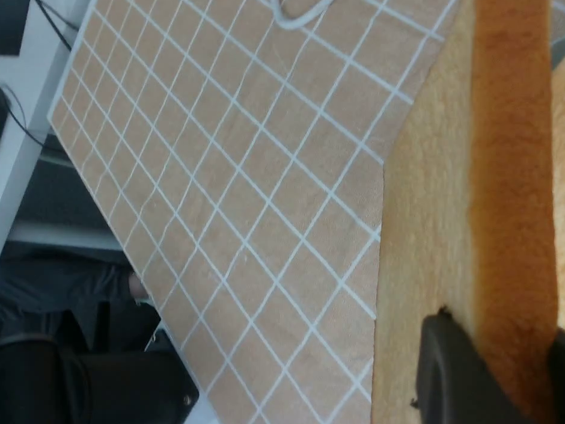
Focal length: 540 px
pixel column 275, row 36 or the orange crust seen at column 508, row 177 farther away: pixel column 275, row 36
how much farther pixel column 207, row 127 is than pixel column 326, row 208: 11.6 cm
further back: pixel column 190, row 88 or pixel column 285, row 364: pixel column 190, row 88
